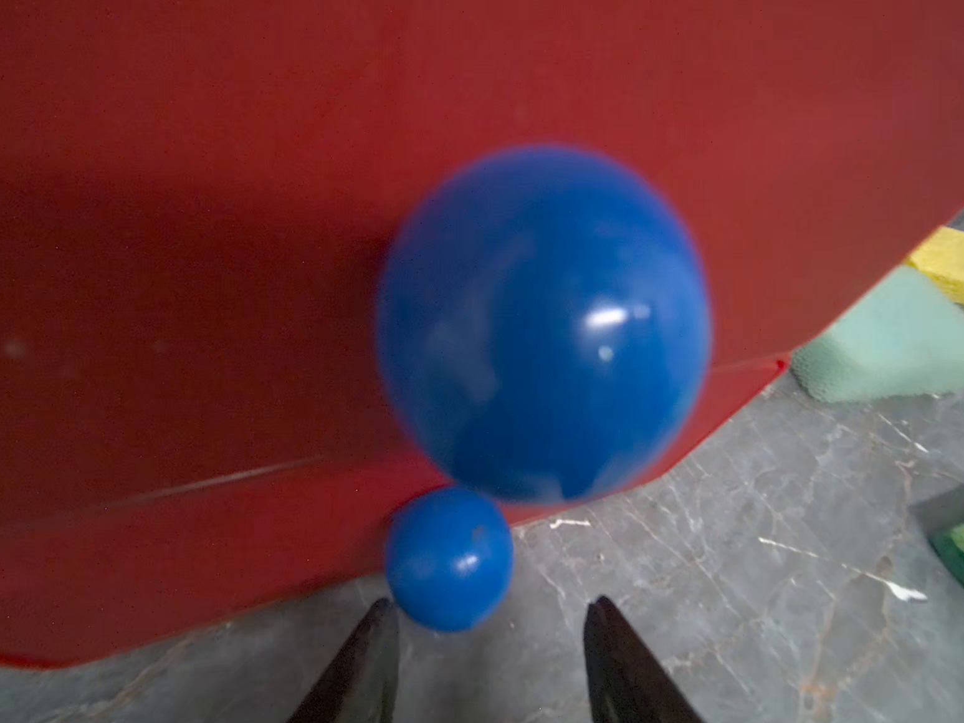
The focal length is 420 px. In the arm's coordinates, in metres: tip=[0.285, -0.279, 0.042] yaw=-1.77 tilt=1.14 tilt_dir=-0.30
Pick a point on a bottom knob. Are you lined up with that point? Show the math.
Bottom knob: at (450, 560)
Where the gripper would land if lowered straight down: (490, 613)
Error right in the image ≈ -0.012 m
Error up in the image ≈ 0.007 m
Image right, in the arm's axes = (cos(yaw), sin(yaw)) = (cos(-1.77), sin(-1.77)) = (-0.198, -0.980)
Image up, in the arm's axes = (-sin(yaw), cos(yaw)) = (0.980, -0.198)
Move = error right · image right + error up · image up = -0.012 · (-0.198, -0.980) + 0.007 · (0.980, -0.198) = (0.009, 0.010) m
Target = tip + move = (0.285, -0.279) + (0.009, 0.010) = (0.294, -0.269) m
Length of the move = √(0.009² + 0.010²) = 0.013 m
Lined up (within 0.02 m)? 0.013 < 0.02, so yes
